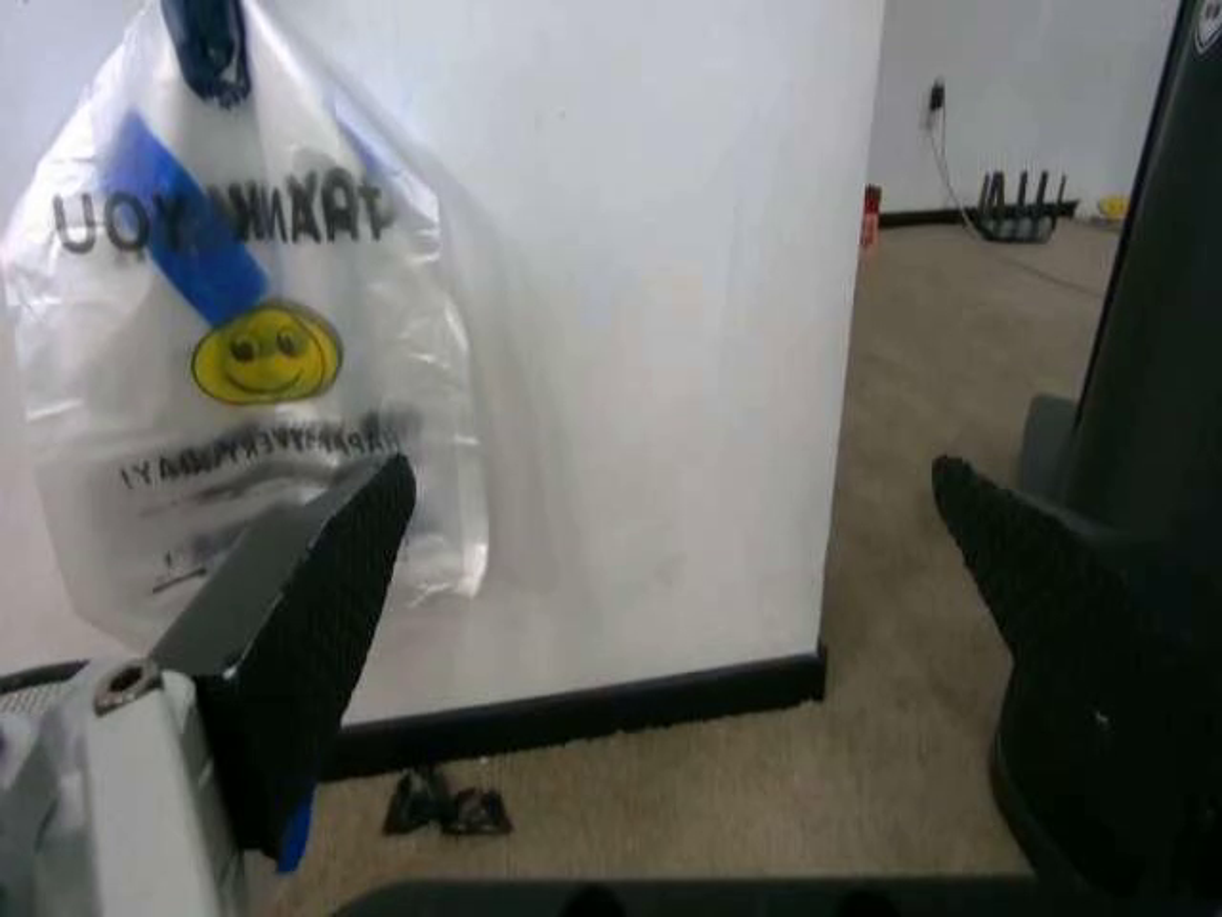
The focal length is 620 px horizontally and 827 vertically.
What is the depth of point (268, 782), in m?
0.074
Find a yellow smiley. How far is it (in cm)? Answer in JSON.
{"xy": [273, 354], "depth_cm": 49.6}
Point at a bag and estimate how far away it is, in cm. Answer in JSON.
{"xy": [235, 316], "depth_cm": 47.4}
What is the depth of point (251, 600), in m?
0.079
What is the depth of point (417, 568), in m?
0.530
